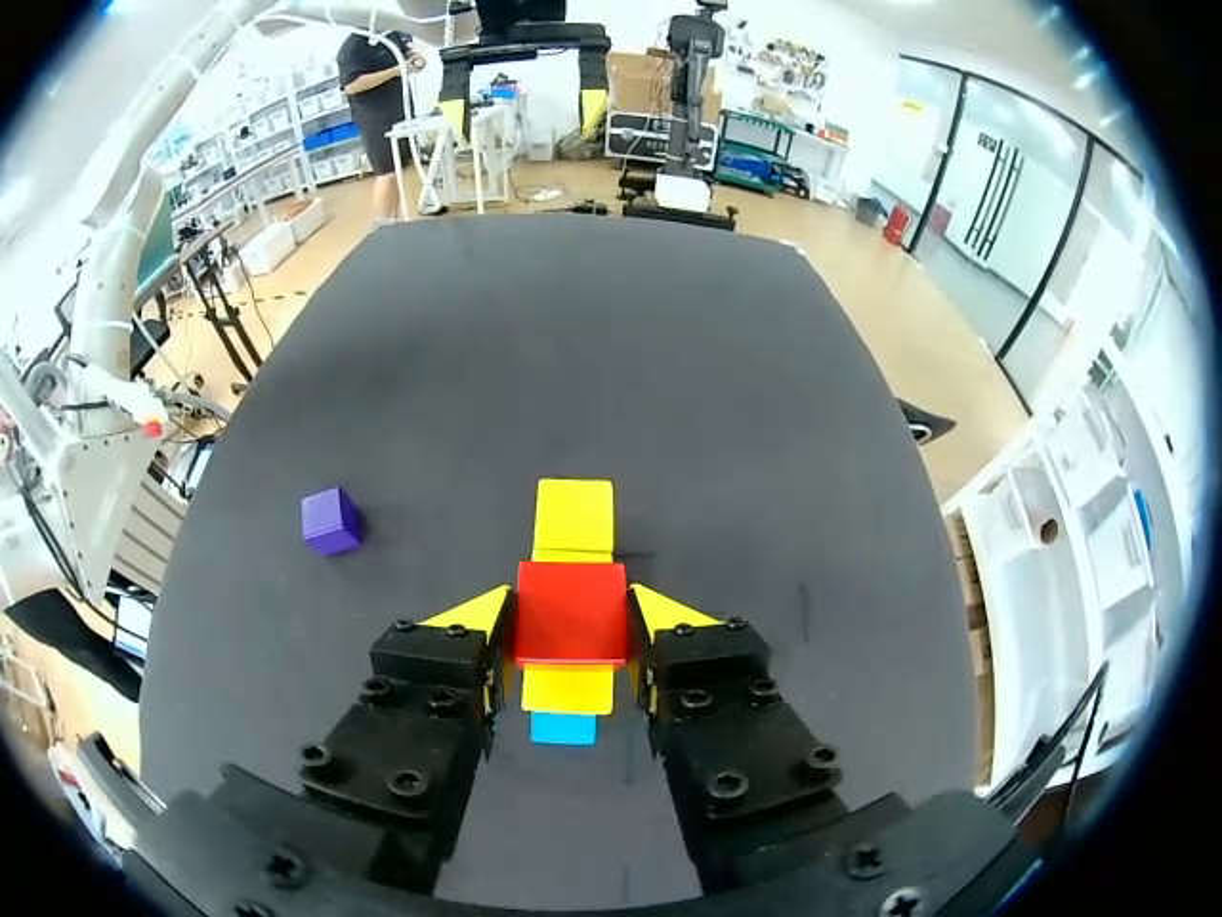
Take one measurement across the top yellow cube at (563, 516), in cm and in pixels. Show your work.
Physical size ≈ 3.0 cm
Opposite edges: (535, 516), (613, 516)
Size in the image = 613 - 535 = 78 px
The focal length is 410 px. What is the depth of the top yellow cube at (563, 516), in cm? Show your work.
Distance from the camera = focal length × physical size / size in the image = 410 × 3.0 / 78 = 15.8 cm
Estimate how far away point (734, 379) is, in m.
0.33
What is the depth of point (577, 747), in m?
0.17
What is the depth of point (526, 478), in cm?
26.4
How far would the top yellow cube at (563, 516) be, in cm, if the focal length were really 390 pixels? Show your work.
Distance from the camera = focal length × physical size / size in the image = 390 × 3.0 / 78 = 15.0 cm
